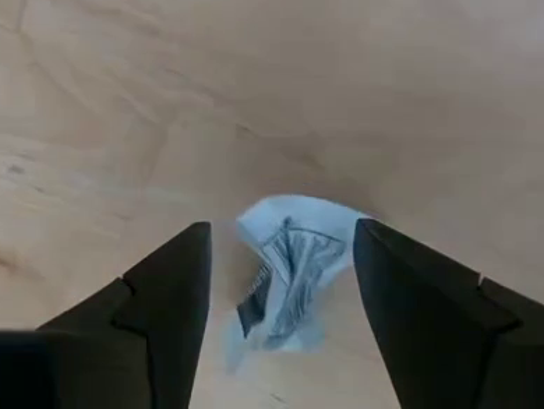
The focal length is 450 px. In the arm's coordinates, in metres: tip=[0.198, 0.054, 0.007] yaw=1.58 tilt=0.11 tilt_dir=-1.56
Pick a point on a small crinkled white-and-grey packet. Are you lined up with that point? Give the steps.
Small crinkled white-and-grey packet: pixel (296, 228)
Spot straight below the gripper: (283, 215)
Error right in the picture ≈ 0.003 m
Error up in the picture ≈ -0.003 m
Picture right, in the arm's axes = (cos(yaw), sin(yaw)) = (cos(1.58), sin(1.58)) = (-0.009, 1.000)
Picture up, in the arm's axes = (-sin(yaw), cos(yaw)) = (-1.000, -0.009)
Move = error right × picture right + error up × picture up = 0.003 × (-0.009, 1.000) + (-0.003) × (-1.000, -0.009) = (0.003, 0.003) m
Target = tip + move = (0.198, 0.054) + (0.003, 0.003) = (0.201, 0.057) m
Length of the move = √(0.003² + 0.003²) = 0.004 m
Lined up (within 0.02 m)? 0.004 < 0.02, so yes
